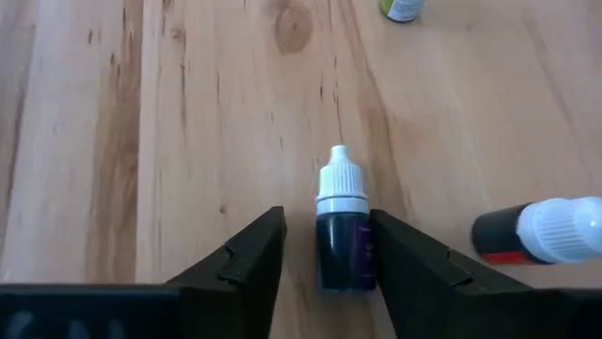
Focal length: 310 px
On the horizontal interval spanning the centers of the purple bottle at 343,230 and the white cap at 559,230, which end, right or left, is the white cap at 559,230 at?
Right.

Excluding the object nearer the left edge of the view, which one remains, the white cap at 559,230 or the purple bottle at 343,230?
The white cap.

